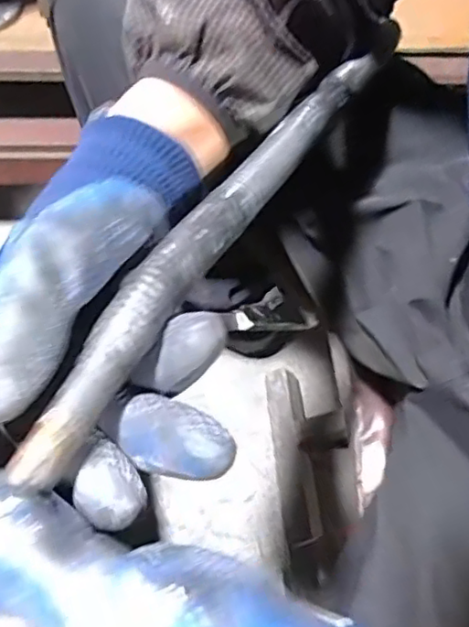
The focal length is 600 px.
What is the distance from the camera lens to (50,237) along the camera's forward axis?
0.678 ft

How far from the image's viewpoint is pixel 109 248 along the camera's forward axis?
224 millimetres

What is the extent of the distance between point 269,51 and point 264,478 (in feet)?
1.648

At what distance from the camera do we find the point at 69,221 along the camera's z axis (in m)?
0.214

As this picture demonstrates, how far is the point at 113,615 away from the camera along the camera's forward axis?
143mm

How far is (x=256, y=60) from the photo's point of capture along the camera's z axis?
0.899ft

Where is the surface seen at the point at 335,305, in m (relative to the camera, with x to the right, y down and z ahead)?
(0.063, -0.007, 0.408)

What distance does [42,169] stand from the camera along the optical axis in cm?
69.3

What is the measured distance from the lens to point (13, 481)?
173 millimetres

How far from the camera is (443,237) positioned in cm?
36.1

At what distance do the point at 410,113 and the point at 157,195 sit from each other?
202 millimetres

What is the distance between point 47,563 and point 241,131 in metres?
0.229

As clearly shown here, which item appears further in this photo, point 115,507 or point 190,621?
point 115,507

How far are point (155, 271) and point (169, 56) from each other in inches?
4.85

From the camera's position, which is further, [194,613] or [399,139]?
[399,139]

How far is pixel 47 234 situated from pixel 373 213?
22.3cm

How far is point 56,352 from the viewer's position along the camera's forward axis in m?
0.198

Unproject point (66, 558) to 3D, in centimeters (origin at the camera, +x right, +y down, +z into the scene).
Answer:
(-4.2, 6.0, 14.7)

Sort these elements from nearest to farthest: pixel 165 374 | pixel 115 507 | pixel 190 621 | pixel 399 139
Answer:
pixel 190 621 < pixel 115 507 < pixel 165 374 < pixel 399 139

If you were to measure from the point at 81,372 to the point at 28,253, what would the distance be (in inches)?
1.81

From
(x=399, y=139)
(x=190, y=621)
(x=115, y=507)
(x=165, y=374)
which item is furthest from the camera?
(x=399, y=139)

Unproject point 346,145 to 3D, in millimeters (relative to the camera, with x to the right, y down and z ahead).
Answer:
(68, -107, 382)
